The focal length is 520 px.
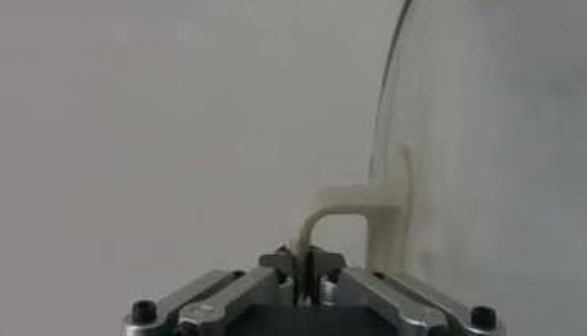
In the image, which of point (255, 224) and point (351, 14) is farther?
point (255, 224)

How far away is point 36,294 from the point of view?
626mm

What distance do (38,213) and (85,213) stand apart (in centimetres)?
5.6

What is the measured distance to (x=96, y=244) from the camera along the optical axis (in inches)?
24.25

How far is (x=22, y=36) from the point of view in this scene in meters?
0.562

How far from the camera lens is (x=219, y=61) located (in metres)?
0.577

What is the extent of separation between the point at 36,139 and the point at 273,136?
275 mm

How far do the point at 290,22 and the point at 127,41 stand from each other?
0.185 meters

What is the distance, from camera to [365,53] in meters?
0.581

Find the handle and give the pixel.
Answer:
(359,200)

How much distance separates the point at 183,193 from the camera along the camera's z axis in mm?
607

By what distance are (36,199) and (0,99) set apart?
12.3 centimetres

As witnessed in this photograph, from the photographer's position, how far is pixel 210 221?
2.016ft

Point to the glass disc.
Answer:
(558,155)

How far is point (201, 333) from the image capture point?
0.155 metres

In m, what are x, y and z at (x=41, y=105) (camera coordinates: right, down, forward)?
(-0.290, -0.072, 0.580)

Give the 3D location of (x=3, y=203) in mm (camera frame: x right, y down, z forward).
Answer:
(-343, 42, 601)
